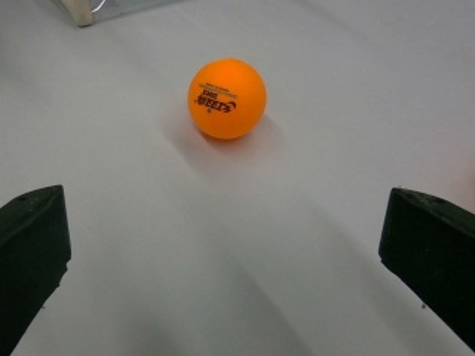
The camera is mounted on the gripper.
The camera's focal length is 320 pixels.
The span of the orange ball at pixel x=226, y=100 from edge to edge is 0.037 m.
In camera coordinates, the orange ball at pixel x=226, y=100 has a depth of 0.147 m.
